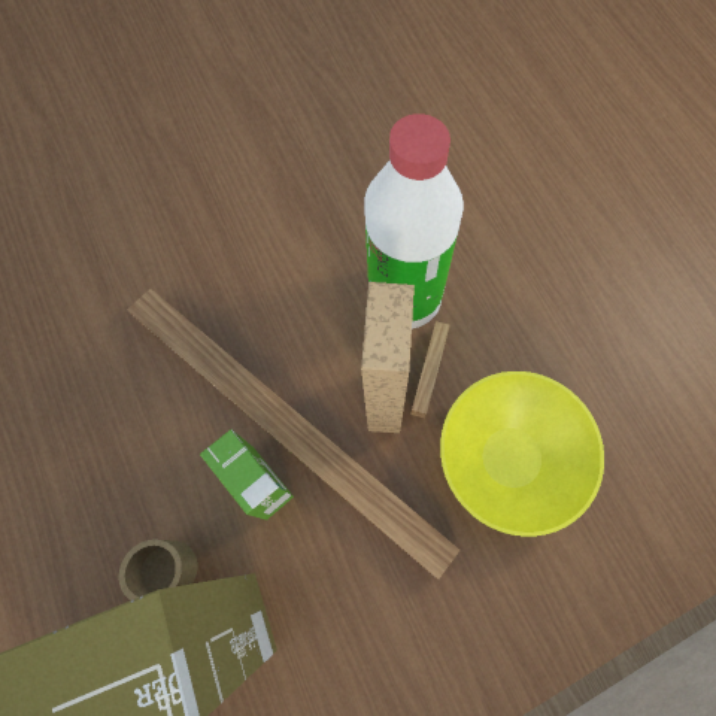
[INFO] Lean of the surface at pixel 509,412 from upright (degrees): 49°
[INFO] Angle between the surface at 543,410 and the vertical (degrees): 47°
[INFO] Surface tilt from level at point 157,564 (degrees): 0°
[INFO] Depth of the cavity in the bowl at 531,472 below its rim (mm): 32mm
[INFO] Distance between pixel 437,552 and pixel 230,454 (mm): 147mm
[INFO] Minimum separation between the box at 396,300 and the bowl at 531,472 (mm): 28mm
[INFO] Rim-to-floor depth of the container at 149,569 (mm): 25mm
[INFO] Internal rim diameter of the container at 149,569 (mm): 30mm
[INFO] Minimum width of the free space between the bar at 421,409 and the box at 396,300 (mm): 7mm
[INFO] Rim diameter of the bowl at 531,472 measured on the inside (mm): 105mm
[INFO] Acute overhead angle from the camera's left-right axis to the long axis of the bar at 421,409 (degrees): 73°
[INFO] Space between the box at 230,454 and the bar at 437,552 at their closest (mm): 14mm
